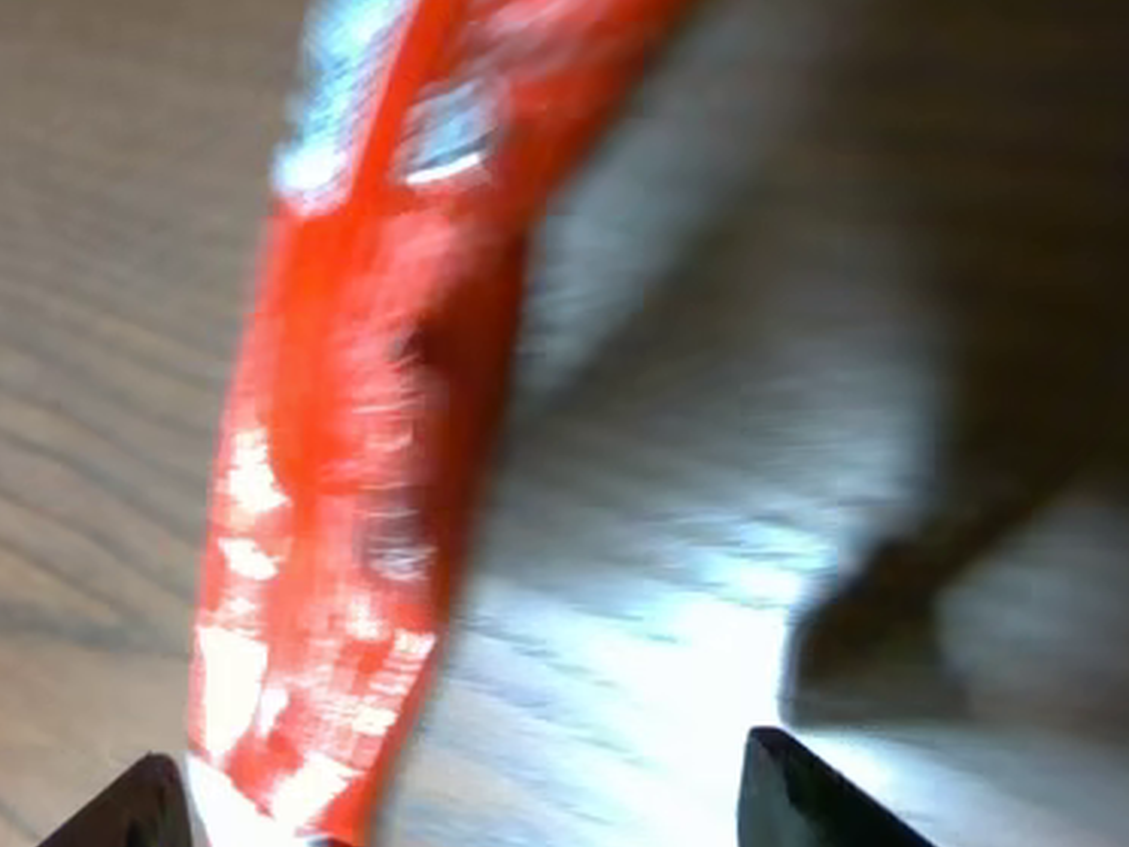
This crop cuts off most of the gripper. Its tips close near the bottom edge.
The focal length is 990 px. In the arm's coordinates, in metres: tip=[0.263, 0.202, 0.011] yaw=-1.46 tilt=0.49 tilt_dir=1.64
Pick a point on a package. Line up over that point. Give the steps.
Package: at (487, 25)
Where the gripper would land: (543, 685)
Gap right in the image ≈ -0.005 m
Gap up in the image ≈ 0.070 m
Image right, in the arm's axes = (cos(yaw), sin(yaw)) = (cos(-1.46), sin(-1.46)) = (0.111, -0.994)
Image up, in the arm's axes = (-sin(yaw), cos(yaw)) = (0.994, 0.111)
Move = gap right · image right + gap up · image up = -0.005 · (0.111, -0.994) + 0.070 · (0.994, 0.111) = (0.069, 0.013) m
New position = tip + move = (0.263, 0.202) + (0.069, 0.013) = (0.332, 0.215) m
Length of the move = √(0.069² + 0.013²) = 0.070 m
Already lined up (within 0.02 m)? 0.070 ≥ 0.02, so no
